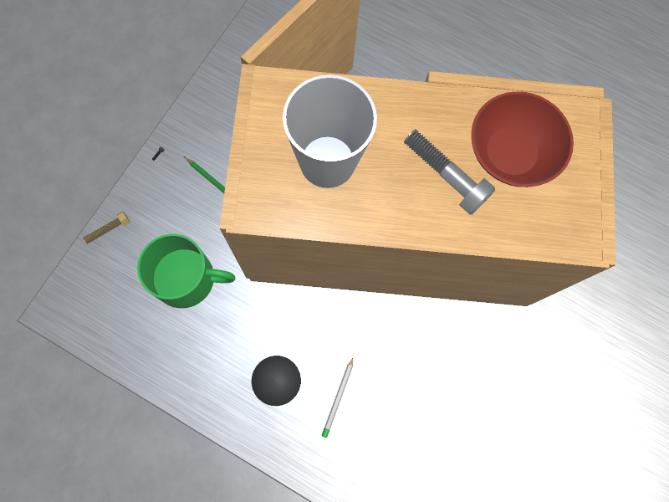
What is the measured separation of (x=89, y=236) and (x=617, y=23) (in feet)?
2.973

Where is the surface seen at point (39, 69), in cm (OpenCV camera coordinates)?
(-93.3, -57.3, 194.6)

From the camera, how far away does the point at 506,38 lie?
3.300ft

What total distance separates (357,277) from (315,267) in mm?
66

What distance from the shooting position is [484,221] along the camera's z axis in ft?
2.149

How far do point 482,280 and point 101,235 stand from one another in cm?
54.3

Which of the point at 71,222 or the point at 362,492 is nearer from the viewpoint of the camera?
the point at 362,492

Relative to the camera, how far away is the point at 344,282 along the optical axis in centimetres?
84.4

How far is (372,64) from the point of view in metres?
0.987

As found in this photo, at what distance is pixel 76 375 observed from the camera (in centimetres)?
172.2

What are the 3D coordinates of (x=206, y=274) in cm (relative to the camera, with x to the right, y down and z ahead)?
(-17.3, 3.2, 82.8)

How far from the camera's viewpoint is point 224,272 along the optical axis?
83.0 cm

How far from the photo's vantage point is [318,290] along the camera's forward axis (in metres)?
0.894

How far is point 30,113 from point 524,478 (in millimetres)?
1770

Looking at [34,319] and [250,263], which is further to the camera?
[34,319]

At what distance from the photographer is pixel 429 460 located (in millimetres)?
842

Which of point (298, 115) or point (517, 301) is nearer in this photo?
point (298, 115)
